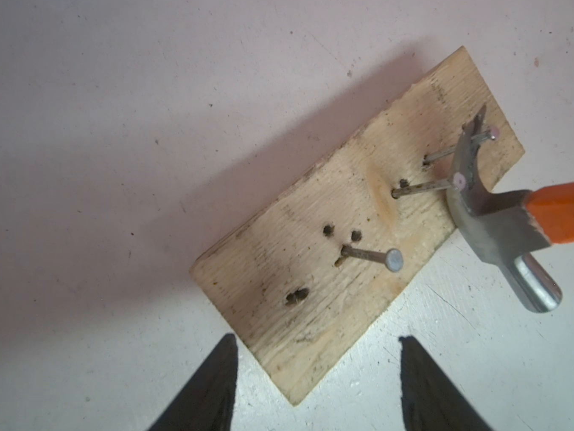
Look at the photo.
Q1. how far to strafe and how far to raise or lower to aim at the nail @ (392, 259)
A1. right 29 mm and up 18 mm

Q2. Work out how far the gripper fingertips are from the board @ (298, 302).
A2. 43 mm

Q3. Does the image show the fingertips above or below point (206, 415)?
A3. above

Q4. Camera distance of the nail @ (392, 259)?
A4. 108 mm

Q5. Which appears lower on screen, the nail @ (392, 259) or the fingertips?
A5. the fingertips

